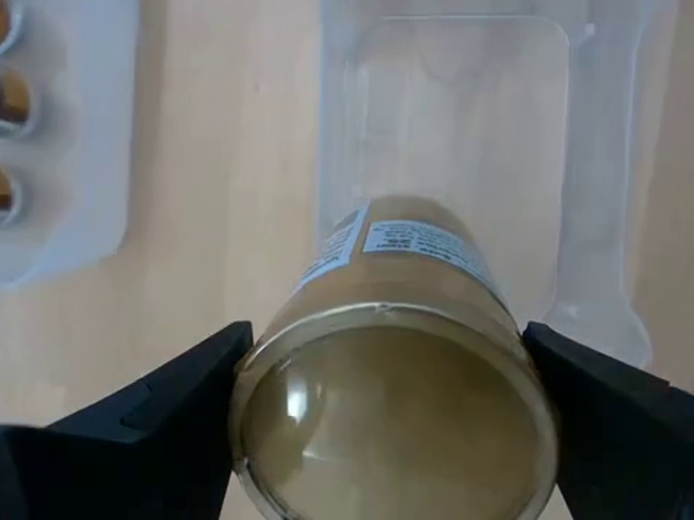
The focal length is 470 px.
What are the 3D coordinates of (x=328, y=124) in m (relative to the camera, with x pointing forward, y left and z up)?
(0.267, 0.011, 0.077)

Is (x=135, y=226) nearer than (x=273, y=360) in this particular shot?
No

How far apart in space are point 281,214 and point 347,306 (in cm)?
20.3

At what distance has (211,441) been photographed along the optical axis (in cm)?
8.0

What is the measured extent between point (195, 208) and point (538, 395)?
238 mm

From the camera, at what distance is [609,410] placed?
0.075 m

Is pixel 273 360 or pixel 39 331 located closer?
pixel 273 360

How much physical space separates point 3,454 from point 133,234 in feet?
0.860

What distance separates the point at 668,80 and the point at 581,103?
0.046m

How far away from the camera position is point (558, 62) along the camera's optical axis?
0.259 metres

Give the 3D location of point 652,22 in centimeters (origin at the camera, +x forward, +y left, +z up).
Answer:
(25.5, -16.3, 12.7)

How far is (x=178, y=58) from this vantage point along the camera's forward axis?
26.9 centimetres

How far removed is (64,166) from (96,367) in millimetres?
124

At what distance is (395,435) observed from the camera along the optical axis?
80mm

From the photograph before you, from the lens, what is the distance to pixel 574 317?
0.876 ft

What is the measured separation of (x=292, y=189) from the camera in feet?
0.887

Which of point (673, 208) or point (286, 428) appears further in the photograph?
point (673, 208)

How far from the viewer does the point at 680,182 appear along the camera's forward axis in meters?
0.260

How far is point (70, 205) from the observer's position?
27.6 cm

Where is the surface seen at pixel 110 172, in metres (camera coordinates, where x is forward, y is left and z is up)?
(0.273, 0.141, 0.052)

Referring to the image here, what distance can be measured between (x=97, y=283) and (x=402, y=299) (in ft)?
0.856
